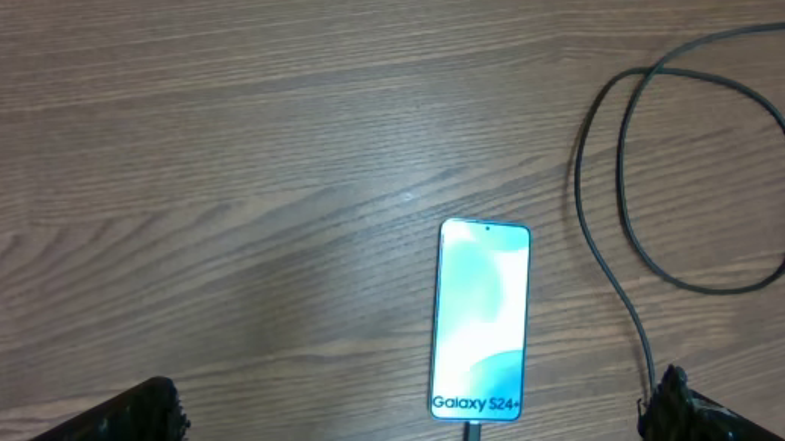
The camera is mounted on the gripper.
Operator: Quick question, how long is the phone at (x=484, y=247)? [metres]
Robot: 0.157 m
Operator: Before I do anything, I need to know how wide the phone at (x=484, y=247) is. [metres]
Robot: 0.074 m
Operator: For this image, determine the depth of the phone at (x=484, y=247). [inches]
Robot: 15.7 in
